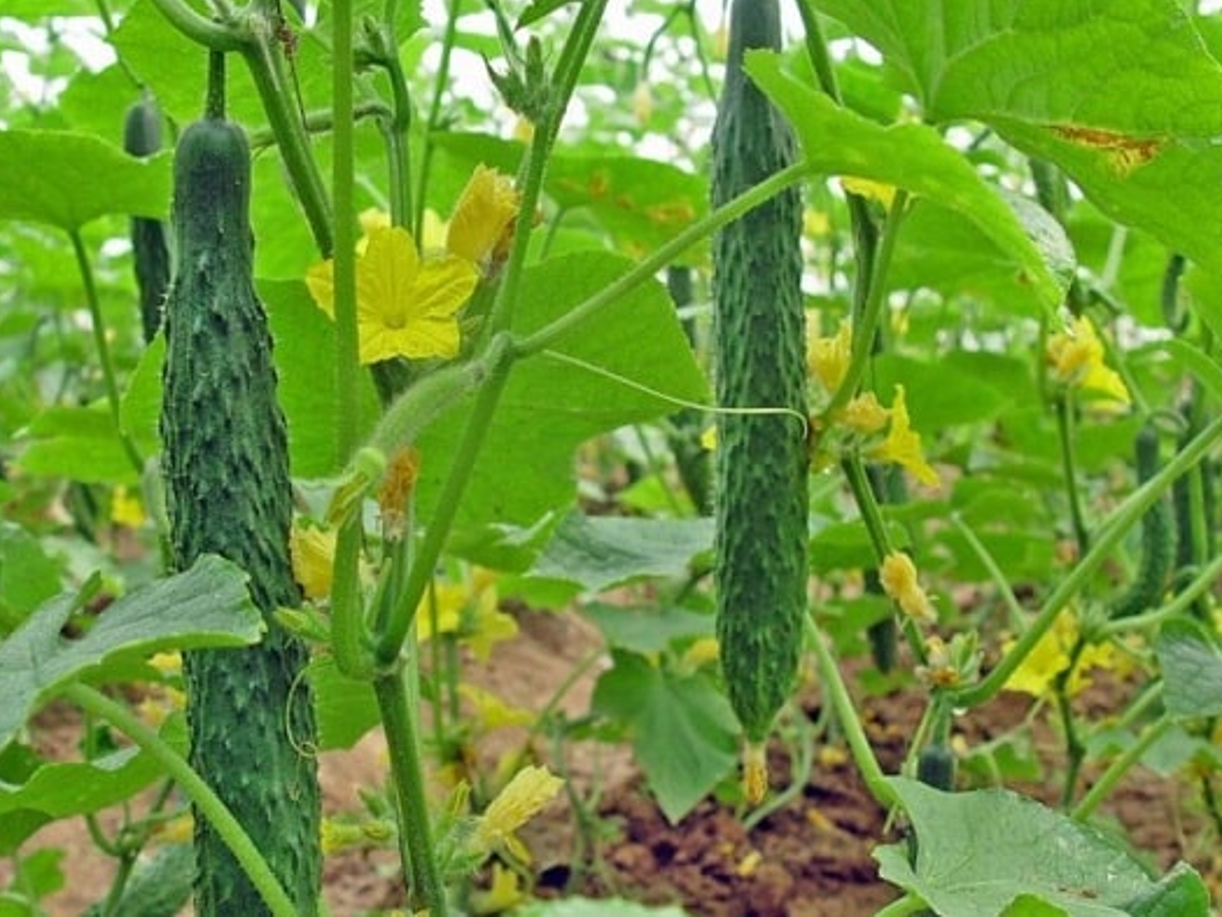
Q1. Between the yellow flower at x=402, y=299 and the cucumber at x=759, y=388, which is further from where the shot was taken? Return JSON.
A1. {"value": "cucumber"}

Q2. Compared to 3 in, is the yellow flower at x=402, y=299 wider? Return JSON.
A2. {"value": false}

Q3. Say how far the cucumber at x=759, y=388 is from the yellow flower at x=402, y=299. Use inches. Return JSON.
A3. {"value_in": 7.6}

Q4. the depth at the green leaf at x=17, y=173 in inches? Return JSON.
A4. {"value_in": 46.1}

